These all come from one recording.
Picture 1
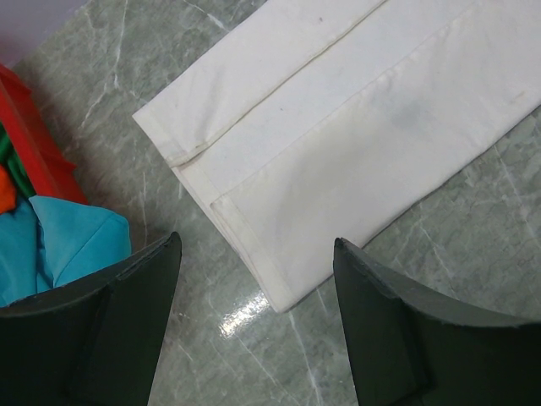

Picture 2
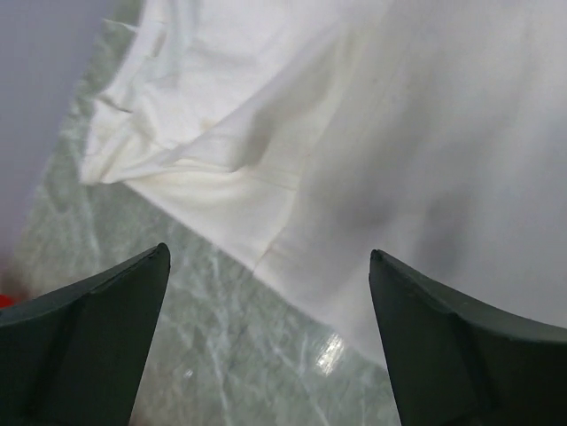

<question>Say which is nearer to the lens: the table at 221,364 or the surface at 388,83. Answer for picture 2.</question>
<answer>The surface at 388,83</answer>
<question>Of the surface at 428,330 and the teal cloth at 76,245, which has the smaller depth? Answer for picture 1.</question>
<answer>The surface at 428,330</answer>
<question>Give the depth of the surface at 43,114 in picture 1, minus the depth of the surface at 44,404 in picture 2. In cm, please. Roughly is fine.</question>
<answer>35 cm</answer>
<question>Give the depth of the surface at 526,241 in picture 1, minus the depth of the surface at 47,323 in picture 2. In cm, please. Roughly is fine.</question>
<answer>18 cm</answer>
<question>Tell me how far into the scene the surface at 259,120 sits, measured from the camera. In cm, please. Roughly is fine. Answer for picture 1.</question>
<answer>34 cm</answer>
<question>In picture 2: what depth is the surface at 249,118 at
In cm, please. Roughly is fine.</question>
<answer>24 cm</answer>
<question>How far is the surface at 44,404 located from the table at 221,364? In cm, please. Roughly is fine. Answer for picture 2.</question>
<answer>20 cm</answer>
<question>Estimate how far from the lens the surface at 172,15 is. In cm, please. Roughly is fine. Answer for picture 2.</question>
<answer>30 cm</answer>
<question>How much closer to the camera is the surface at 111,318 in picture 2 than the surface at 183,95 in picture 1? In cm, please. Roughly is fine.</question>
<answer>26 cm</answer>
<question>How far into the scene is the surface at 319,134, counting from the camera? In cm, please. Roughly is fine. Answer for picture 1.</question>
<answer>32 cm</answer>
